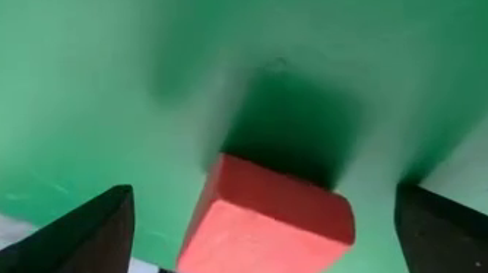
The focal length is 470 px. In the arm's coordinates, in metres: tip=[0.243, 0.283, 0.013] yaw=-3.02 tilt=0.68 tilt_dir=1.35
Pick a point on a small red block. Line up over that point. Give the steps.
Small red block: pixel (266, 228)
Where the gripper would land: (262, 200)
Gap right in the image ≈ 0.002 m
Gap up in the image ≈ 0.008 m, after correcting for the viewing angle (in raw pixels, the point is below the landing spot)
Image right, in the arm's axes = (cos(yaw), sin(yaw)) = (cos(-3.02), sin(-3.02)) = (-0.993, -0.121)
Image up, in the arm's axes = (-sin(yaw), cos(yaw)) = (0.121, -0.993)
Move = gap right × image right + gap up × image up = 0.002 × (-0.993, -0.121) + 0.008 × (0.121, -0.993) = (-0.001, -0.008) m
Target = tip + move = (0.243, 0.283) + (-0.001, -0.008) = (0.242, 0.275) m
Distance to move = √((-0.001)² + (-0.008)²) = 0.008 m
Lined up already (within 0.02 m)? 0.008 < 0.02, so yes
